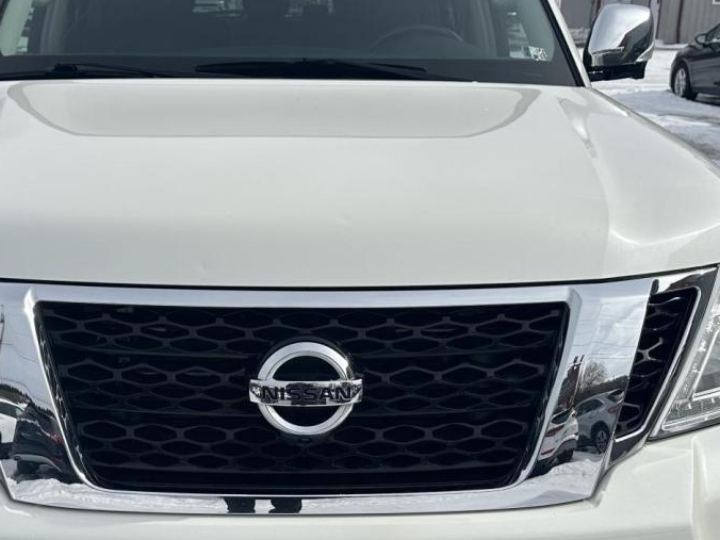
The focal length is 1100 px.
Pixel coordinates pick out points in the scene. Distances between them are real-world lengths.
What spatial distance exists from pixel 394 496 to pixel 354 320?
32cm

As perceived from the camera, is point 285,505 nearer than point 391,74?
Yes

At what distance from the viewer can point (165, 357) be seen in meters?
1.85

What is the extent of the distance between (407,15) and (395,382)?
1.77m

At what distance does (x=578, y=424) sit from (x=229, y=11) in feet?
6.10

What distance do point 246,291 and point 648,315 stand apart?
0.72 metres

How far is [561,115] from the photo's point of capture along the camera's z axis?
2652mm

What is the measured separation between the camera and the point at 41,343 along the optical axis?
184cm

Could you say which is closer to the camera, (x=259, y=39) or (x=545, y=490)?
(x=545, y=490)

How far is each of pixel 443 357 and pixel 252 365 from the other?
0.33 m

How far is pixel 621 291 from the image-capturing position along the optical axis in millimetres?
1940

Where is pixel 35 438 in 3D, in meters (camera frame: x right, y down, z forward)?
(-0.55, 0.29, 1.84)

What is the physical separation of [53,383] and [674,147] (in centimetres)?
154

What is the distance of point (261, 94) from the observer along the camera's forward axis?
8.85ft

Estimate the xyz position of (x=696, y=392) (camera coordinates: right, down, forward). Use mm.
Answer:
(617, 227, 2058)

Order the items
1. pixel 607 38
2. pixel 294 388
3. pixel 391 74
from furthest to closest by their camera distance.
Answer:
1. pixel 607 38
2. pixel 391 74
3. pixel 294 388

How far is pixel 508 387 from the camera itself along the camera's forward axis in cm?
192

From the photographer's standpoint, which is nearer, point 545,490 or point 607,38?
point 545,490

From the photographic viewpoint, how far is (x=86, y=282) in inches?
72.1

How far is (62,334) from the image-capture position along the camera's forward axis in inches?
72.9

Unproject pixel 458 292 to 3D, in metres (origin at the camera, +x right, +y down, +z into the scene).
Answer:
(0.16, 0.04, 1.86)

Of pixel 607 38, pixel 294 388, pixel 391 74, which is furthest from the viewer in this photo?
pixel 607 38

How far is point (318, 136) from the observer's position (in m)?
2.28
